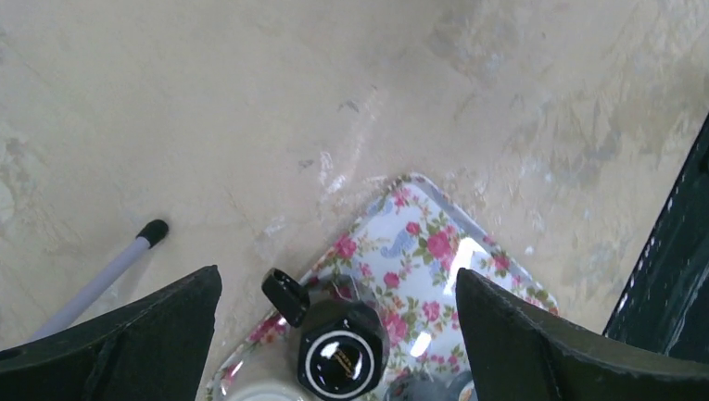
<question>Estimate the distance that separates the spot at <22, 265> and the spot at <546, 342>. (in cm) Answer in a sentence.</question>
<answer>A string stretched from the spot at <22, 265> to the spot at <546, 342> would measure 45.8cm.</answer>
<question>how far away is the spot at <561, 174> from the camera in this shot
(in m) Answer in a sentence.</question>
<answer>The distance from the camera to the spot at <561, 174> is 0.399m.</answer>
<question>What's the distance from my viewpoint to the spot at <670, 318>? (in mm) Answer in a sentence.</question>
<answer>From the viewpoint of this photo, the spot at <670, 318> is 394mm away.</answer>
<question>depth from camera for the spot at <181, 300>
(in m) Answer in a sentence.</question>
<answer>The distance from the camera to the spot at <181, 300> is 0.113m.</answer>
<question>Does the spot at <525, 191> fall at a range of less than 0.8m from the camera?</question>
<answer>Yes</answer>
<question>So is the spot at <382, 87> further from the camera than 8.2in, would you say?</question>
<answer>Yes</answer>
